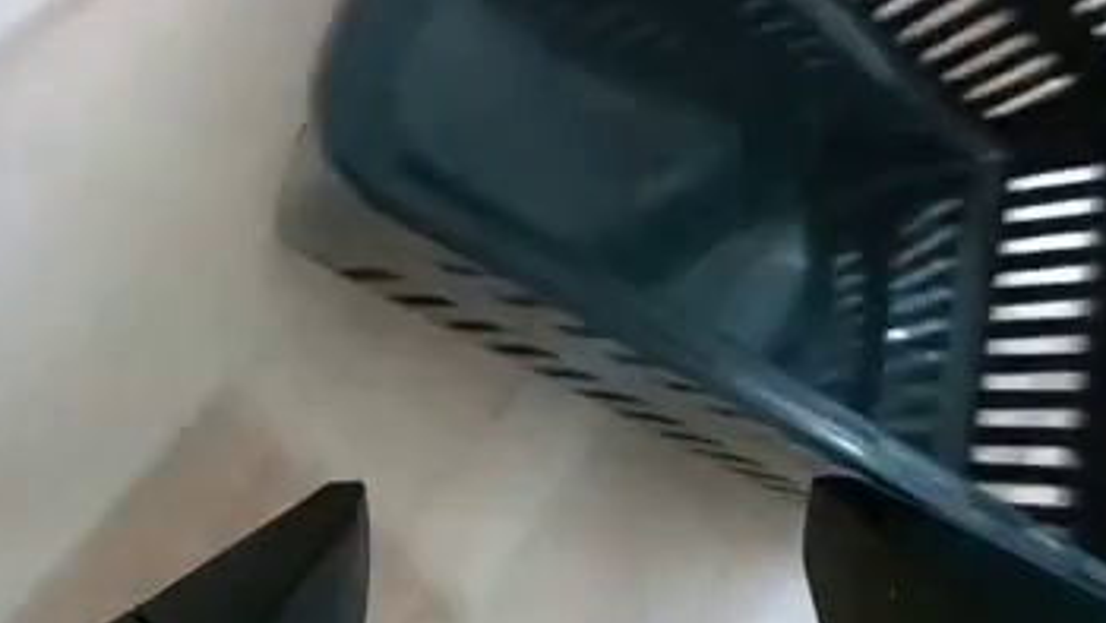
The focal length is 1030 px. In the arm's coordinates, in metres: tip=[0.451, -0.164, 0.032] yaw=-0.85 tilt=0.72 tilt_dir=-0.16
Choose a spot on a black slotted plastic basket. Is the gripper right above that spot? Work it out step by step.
Black slotted plastic basket: pixel (816, 86)
Going straight down, the gripper lands at: (428, 509)
Offset right in the picture ≈ 0.076 m
Offset up in the picture ≈ 0.072 m
Picture right, in the arm's axes = (cos(yaw), sin(yaw)) = (cos(-0.85), sin(-0.85)) = (0.660, -0.751)
Picture up, in the arm's axes = (-sin(yaw), cos(yaw)) = (0.751, 0.660)
Move = offset right × picture right + offset up × picture up = 0.076 × (0.660, -0.751) + 0.072 × (0.751, 0.660) = (0.104, -0.010) m
Goal = tip + move = (0.451, -0.164) + (0.104, -0.010) = (0.555, -0.174) m
Distance to move = √(0.104² + (-0.010)²) = 0.104 m
Lined up (within 0.02 m)? 0.104 ≥ 0.02, so no
